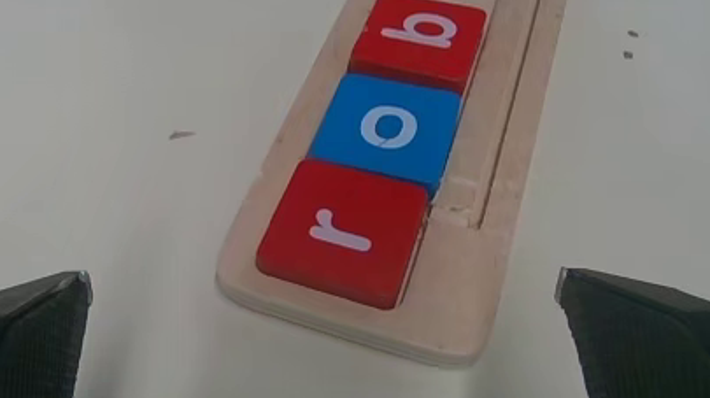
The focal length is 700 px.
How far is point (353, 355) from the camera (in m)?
0.15
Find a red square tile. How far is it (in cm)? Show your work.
Position in the image: (342, 235)
Endpoints: (277, 209), (413, 251)
Span in pixels = √((413 − 277)² + (251 − 209)²) = 142 px
True span ≈ 3.1 cm
Distance = focal length × true span / span in pixels = 700 × 3.1 / 142 = 15.3 cm
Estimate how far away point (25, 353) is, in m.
0.08
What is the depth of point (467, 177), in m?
0.17
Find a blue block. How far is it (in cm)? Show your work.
Position in the image: (384, 127)
Endpoints: (329, 107), (451, 147)
Span in pixels = √((451 − 329)² + (147 − 107)²) = 128 px
True span ≈ 3.2 cm
Distance = focal length × true span / span in pixels = 700 × 3.2 / 128 = 17.5 cm
